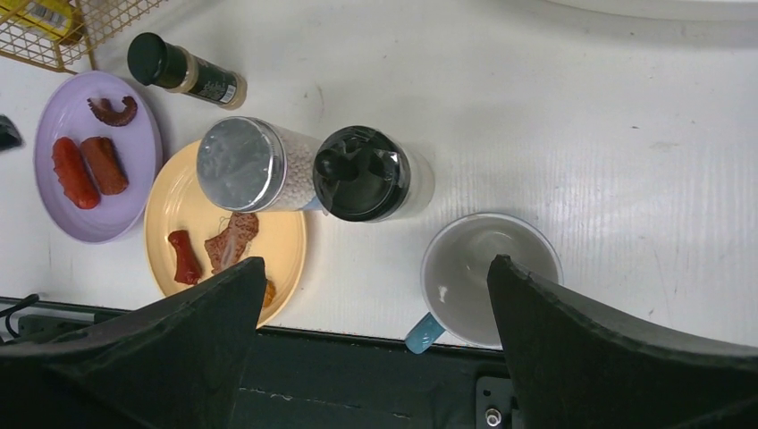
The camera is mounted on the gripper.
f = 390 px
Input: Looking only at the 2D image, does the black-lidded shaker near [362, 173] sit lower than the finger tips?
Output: No.
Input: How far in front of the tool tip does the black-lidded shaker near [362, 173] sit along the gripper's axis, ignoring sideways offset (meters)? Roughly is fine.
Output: 0.09 m from the fingertips.
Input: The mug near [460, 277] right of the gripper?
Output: Yes.
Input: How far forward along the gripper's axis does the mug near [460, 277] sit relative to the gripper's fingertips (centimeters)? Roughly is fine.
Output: Roughly 6 cm.
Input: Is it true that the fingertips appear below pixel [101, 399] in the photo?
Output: No.
